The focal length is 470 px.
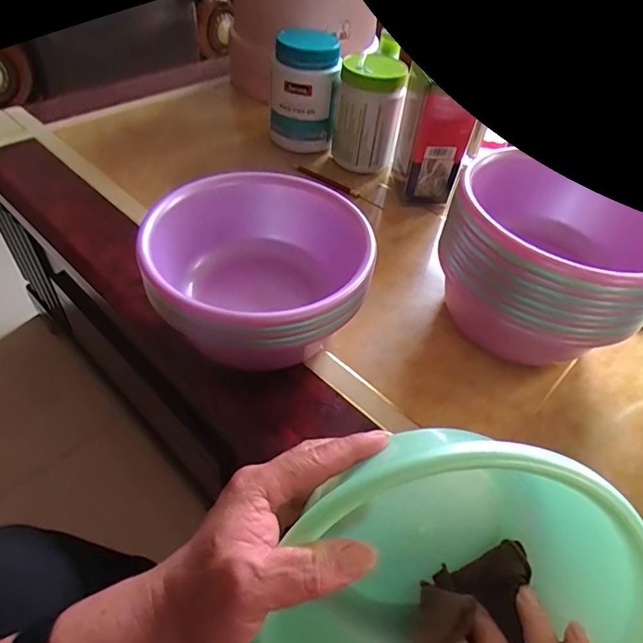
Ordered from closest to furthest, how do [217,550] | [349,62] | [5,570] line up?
[217,550] < [5,570] < [349,62]

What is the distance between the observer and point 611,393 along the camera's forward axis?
513 millimetres

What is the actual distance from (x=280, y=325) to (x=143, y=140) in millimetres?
497

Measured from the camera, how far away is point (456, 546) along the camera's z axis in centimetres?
33.4

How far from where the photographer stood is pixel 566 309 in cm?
44.8

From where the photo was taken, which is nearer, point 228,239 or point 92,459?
point 228,239

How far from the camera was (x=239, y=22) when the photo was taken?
0.929 metres

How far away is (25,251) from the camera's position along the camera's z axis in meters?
0.756

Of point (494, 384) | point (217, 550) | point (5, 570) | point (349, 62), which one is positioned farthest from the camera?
point (349, 62)

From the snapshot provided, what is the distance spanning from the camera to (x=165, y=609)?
221 millimetres

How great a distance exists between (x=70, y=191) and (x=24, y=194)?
0.178ft

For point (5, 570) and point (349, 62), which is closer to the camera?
point (5, 570)

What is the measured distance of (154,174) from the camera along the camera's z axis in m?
0.727

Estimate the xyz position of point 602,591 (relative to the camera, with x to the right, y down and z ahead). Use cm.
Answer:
(16.7, 16.0, 28.0)

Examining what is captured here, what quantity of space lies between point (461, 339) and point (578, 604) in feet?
0.975

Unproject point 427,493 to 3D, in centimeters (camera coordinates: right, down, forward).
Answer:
(7.3, 11.9, 32.7)

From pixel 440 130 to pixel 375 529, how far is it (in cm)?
54.7

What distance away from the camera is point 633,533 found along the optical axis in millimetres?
241

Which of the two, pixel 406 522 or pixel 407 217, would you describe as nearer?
pixel 406 522

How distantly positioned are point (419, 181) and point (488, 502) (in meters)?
0.511

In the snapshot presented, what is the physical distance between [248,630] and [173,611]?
39 millimetres

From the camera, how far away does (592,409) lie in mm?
495

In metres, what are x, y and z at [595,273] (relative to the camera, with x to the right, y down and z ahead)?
(0.243, -0.043, 0.419)
